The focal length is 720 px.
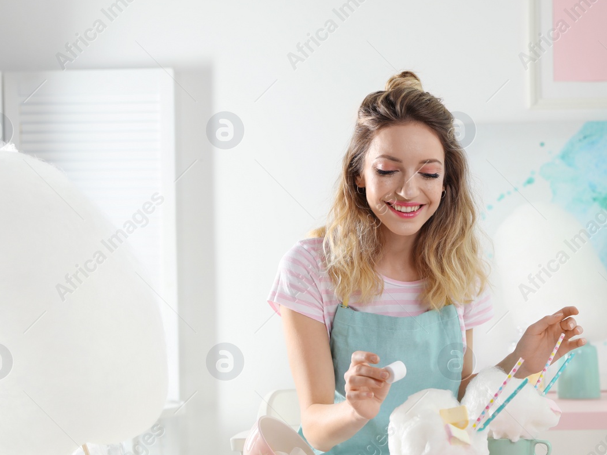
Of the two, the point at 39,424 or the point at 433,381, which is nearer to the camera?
the point at 39,424

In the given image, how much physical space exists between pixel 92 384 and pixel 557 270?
212cm

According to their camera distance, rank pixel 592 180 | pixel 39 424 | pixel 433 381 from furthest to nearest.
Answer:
pixel 592 180, pixel 433 381, pixel 39 424

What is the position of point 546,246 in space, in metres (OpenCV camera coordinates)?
(0.94, 0.07, 2.73)

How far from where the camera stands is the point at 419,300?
145cm

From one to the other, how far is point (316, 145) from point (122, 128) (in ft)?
2.56

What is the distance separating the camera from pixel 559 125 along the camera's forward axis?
2.79 metres

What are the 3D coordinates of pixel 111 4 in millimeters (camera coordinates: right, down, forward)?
(-775, -901, 2994)

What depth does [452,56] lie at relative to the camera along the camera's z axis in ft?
9.42

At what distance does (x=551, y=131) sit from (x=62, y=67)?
197cm

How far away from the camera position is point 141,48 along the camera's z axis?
297cm

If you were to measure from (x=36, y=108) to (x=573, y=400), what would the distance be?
2.36 meters

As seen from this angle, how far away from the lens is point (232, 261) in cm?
292

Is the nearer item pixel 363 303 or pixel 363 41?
pixel 363 303

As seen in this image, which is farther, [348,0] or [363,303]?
[348,0]

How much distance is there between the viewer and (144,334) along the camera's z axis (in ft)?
3.54

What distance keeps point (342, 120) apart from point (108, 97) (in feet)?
3.09

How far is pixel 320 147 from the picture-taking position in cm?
290

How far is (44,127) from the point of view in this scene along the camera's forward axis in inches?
118

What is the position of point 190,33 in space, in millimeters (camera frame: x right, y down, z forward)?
(-455, -780, 2958)

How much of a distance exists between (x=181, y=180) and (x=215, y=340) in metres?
0.65

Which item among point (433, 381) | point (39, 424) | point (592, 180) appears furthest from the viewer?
point (592, 180)

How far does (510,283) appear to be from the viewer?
2.74 meters
